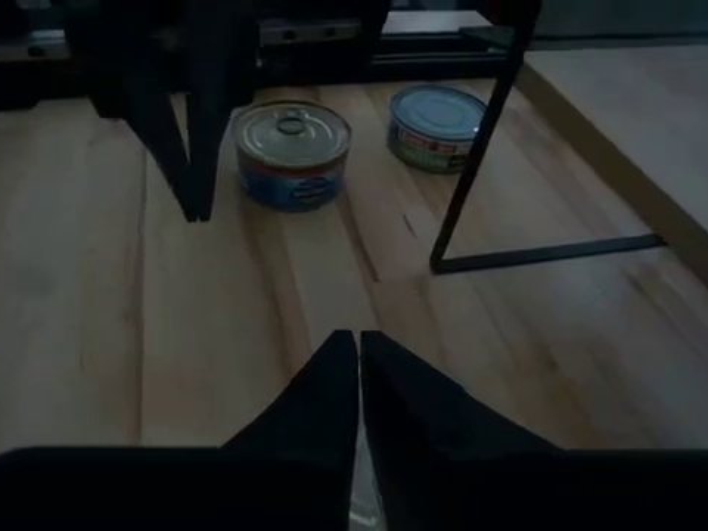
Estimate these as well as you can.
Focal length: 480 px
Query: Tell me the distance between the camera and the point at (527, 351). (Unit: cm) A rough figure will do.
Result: 28 centimeters
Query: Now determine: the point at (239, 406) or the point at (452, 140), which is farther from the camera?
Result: the point at (452, 140)
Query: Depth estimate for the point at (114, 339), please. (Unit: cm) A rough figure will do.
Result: 25 centimeters
